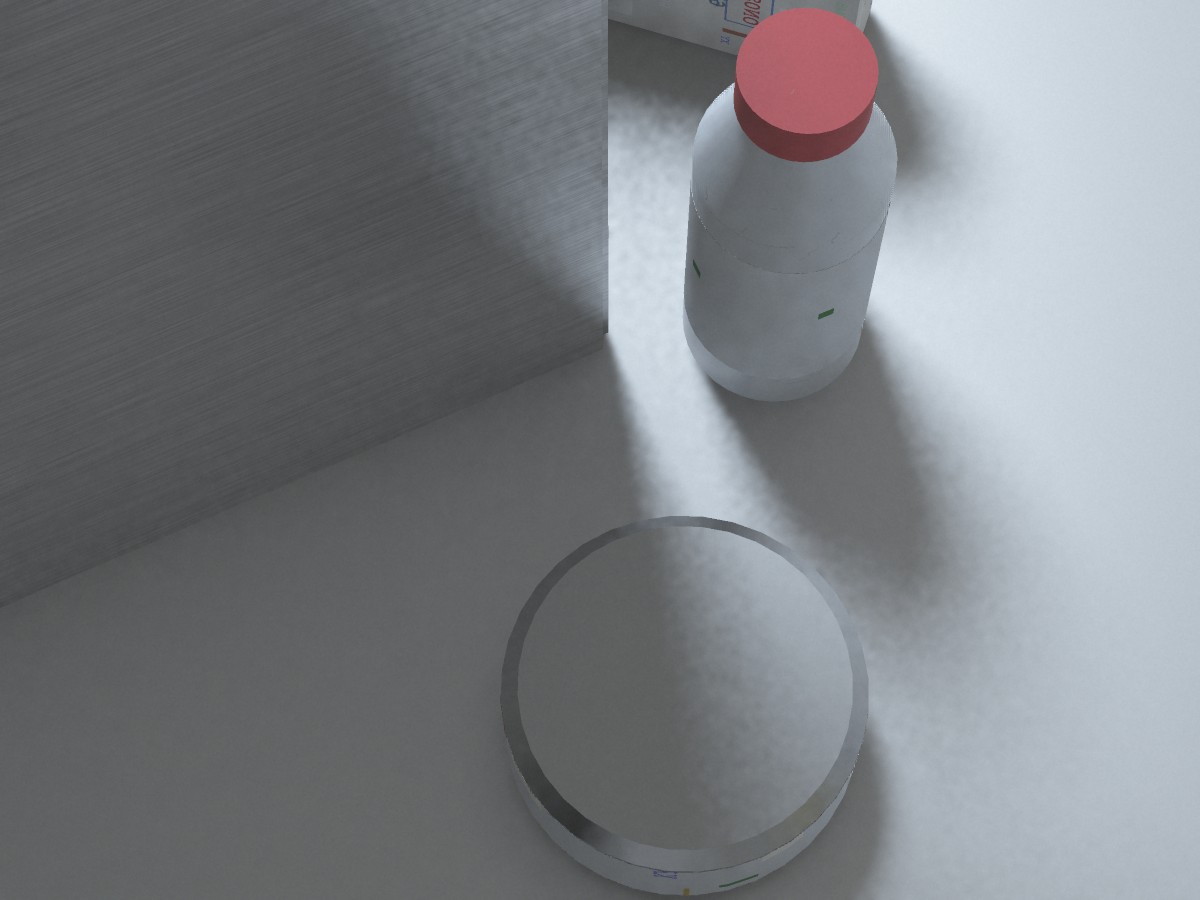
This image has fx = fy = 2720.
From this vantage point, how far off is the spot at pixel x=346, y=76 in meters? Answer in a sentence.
The camera is 0.511 m from the spot at pixel x=346, y=76.
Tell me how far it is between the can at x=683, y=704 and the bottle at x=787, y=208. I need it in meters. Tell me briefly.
0.117 m or so.
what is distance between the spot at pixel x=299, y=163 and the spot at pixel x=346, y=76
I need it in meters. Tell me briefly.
Just about 0.028 m.
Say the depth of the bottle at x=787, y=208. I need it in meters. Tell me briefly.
About 0.592 m.
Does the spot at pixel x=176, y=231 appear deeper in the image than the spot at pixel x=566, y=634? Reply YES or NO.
NO
